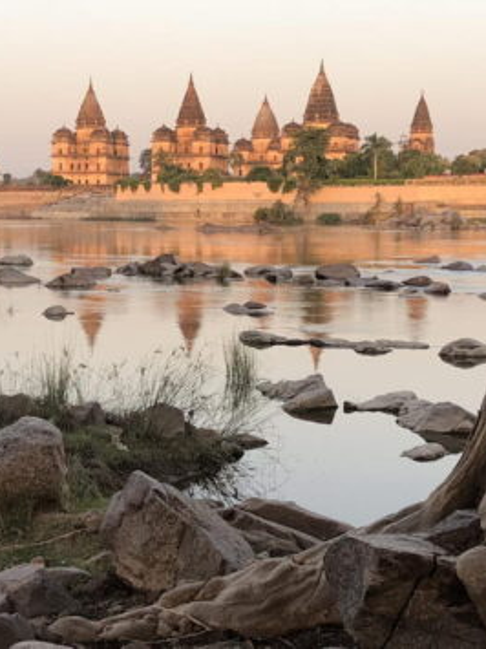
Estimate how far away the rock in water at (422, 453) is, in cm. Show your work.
Edges: (402, 456), (447, 449)
True span ~ 31.7 cm
Span in pixels = sqrt((447 - 402)**2 + (456 - 449)**2) = 46 px
Focal length ~ 1160 px
Depth = focal length * true span / span in pixels = 1160 * 31.7 / 46 = 799.4 cm
